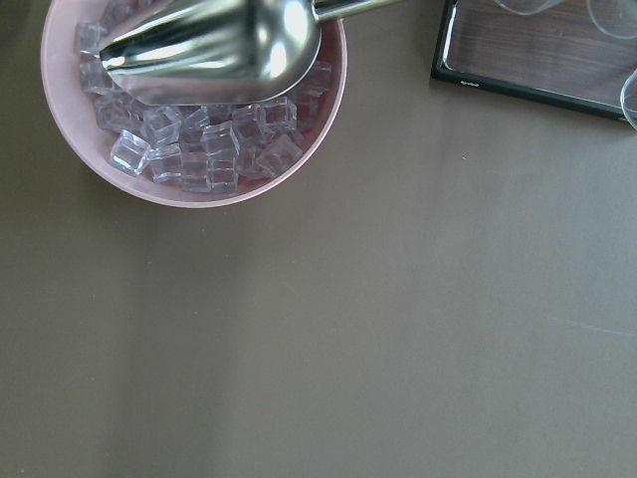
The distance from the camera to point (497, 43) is 0.40 meters.
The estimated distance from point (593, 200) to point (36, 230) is 0.48 meters.
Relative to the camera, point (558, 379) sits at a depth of 0.40 meters.
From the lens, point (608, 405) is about 0.40 meters away.
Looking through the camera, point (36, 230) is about 0.39 meters away.
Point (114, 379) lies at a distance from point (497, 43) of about 0.43 meters.
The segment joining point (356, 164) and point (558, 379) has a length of 0.25 meters.
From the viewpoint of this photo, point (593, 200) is 0.40 meters away.
